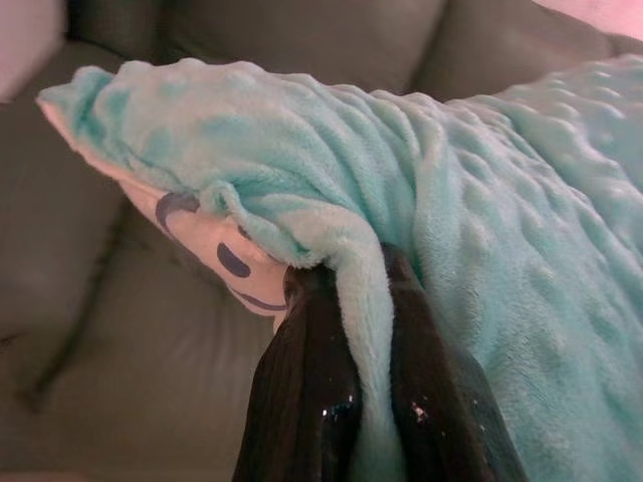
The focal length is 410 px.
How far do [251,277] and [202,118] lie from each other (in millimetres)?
44

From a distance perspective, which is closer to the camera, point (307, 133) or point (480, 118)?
point (307, 133)

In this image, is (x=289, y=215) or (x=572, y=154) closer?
(x=289, y=215)

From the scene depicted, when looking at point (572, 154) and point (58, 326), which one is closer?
point (572, 154)

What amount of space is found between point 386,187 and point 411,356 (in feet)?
0.20

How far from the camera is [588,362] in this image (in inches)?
3.90

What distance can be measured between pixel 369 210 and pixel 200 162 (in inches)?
1.76

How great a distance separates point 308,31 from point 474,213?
32.80 inches

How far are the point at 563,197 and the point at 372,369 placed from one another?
4.62 inches

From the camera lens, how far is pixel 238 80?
0.12 meters

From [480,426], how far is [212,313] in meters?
0.55

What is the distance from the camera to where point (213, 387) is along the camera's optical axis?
505mm

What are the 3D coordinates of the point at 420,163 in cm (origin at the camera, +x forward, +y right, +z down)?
(12.0, 2.8, -2.3)

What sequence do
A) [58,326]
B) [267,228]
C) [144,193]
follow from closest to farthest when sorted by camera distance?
[267,228] → [144,193] → [58,326]

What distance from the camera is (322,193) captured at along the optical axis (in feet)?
0.33

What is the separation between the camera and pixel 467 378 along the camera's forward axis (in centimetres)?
6.0

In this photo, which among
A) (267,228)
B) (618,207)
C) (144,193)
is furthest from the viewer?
(618,207)

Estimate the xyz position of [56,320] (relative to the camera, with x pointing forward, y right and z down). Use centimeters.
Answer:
(41.9, -27.6, 8.4)

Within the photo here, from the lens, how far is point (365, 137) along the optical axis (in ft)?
0.39

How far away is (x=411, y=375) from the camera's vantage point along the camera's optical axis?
0.06 m

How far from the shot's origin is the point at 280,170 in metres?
0.10

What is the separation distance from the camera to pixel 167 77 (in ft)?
0.41

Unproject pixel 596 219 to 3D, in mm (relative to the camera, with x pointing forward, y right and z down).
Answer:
(141, 94, -7)
